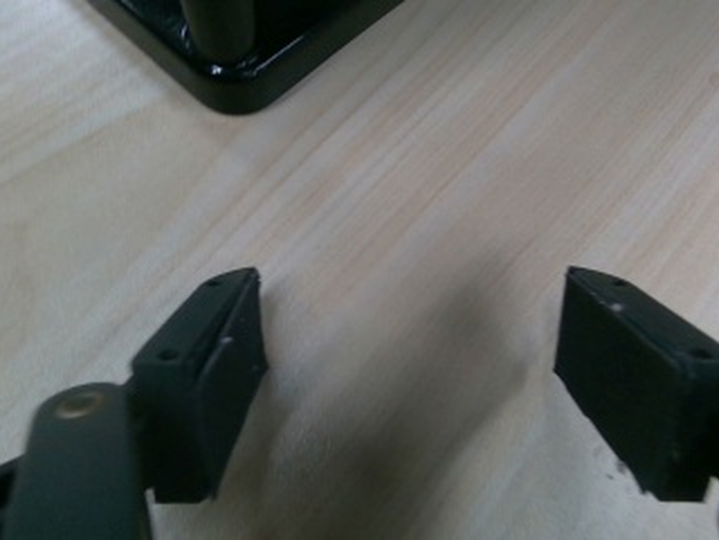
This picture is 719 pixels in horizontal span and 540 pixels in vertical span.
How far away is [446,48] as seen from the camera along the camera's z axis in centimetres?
14.0

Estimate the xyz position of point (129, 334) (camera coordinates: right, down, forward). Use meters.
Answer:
(-0.050, 0.014, 0.106)

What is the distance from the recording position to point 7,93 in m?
0.119

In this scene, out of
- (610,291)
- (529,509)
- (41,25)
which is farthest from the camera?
(41,25)

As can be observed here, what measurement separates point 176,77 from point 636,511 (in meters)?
0.149

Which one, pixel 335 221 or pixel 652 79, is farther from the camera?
pixel 652 79

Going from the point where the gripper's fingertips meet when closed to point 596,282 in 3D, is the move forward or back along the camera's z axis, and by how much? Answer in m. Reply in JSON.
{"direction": "back", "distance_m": 0.026}

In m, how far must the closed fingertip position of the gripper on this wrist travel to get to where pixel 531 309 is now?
0.032

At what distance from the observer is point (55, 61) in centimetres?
12.3

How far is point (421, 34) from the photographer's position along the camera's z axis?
0.461 feet

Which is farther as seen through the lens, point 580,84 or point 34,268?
point 580,84

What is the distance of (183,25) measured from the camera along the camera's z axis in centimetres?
11.5

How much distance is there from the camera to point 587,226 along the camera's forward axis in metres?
0.128

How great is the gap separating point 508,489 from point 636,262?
0.067 metres

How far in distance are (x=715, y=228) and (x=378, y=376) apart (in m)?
0.103

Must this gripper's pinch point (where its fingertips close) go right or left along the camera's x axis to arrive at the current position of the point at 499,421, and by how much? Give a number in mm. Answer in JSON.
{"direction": "right", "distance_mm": 21}

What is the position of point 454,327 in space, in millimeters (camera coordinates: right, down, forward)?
(23, 14, 115)

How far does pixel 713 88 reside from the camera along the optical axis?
148 mm

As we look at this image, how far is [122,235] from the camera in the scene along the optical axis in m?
0.112

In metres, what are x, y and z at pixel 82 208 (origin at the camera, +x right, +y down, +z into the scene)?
(-0.064, -0.014, 0.113)

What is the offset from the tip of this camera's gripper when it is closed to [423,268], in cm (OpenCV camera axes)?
(0.5, -0.8, 0.5)

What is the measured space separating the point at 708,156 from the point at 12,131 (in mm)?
186

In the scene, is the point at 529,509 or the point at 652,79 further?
the point at 652,79

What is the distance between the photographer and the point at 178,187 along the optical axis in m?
0.117

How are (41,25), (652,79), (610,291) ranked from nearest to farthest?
(610,291), (41,25), (652,79)

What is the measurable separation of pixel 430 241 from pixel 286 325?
4.1 cm

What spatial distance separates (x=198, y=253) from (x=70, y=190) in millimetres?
34
